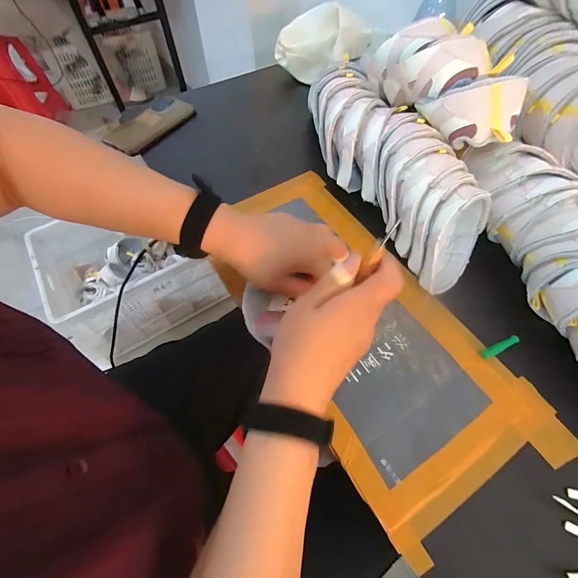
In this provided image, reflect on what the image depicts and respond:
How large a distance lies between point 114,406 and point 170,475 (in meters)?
0.07

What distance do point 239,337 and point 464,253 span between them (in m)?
0.37

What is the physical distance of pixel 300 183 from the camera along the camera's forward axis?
1.601ft

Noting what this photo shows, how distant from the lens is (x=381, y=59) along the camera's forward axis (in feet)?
1.37

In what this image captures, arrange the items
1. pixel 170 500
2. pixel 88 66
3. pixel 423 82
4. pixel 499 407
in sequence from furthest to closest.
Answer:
pixel 88 66 → pixel 423 82 → pixel 499 407 → pixel 170 500

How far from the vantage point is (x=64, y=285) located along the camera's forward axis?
1.15 meters

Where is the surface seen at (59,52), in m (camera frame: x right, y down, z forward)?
(-1.250, -1.290, 1.691)

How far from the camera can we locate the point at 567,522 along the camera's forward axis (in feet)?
0.87

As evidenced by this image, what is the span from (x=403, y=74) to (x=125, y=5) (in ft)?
7.53

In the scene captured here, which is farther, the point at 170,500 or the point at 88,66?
the point at 88,66

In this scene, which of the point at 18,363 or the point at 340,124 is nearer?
the point at 18,363

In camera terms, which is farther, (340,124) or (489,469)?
(340,124)

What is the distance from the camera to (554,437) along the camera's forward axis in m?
0.30

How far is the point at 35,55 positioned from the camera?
1.79 m

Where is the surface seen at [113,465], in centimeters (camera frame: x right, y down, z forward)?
(-12.2, 12.3, 21.6)

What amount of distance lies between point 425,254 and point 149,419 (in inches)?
13.29

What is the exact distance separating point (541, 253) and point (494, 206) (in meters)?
0.07

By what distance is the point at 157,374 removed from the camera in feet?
1.64

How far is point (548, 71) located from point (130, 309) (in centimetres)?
105.8

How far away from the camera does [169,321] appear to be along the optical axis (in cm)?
110.6

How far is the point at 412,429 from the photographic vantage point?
304 mm

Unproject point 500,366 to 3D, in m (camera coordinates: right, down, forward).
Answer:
(0.234, 0.086, 0.343)

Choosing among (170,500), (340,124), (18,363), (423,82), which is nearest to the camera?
(18,363)
